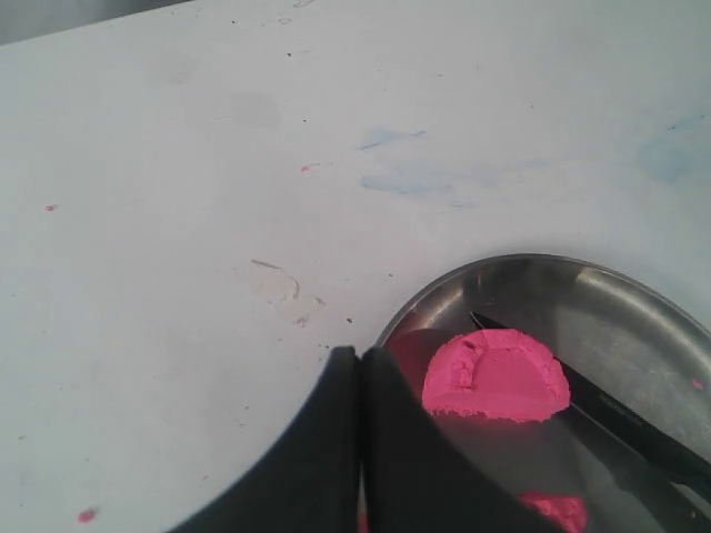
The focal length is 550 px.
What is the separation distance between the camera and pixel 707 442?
31.4 cm

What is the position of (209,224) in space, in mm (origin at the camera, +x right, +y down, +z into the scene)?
(-84, -10, 318)

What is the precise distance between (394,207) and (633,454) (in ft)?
0.640

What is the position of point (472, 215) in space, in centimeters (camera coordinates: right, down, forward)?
(7.9, -1.7, 36.4)

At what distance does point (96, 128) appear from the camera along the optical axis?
0.337 m

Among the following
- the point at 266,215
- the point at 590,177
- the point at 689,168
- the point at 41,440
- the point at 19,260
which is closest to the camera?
the point at 41,440

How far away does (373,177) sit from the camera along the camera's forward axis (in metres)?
0.363

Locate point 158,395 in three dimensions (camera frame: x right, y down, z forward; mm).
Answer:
(-94, 74, 265)

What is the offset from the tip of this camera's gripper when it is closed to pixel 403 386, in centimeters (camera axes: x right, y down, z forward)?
(0.7, -0.6, -2.2)

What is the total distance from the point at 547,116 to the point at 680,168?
112 mm

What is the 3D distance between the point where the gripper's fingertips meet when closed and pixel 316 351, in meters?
0.176

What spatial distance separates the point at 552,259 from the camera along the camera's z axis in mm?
342

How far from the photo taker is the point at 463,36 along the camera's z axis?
46.5 cm

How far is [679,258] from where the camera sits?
1.261ft

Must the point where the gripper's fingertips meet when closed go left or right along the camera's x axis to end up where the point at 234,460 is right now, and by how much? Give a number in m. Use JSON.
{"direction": "left", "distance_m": 0.057}

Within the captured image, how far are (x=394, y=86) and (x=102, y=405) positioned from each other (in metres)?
0.291

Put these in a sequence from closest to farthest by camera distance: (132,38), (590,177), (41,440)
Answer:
(41,440)
(132,38)
(590,177)

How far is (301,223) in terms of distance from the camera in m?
0.332

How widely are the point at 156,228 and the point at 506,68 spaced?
309mm

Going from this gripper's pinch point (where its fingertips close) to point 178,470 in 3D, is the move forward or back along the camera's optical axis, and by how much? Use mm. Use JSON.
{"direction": "forward", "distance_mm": 131}

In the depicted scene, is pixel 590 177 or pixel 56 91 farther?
pixel 590 177

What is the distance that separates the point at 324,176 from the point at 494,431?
0.599 feet

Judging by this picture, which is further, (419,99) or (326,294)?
(419,99)

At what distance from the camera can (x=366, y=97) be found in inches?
15.80

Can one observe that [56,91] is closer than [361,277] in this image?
No

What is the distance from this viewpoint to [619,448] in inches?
11.89
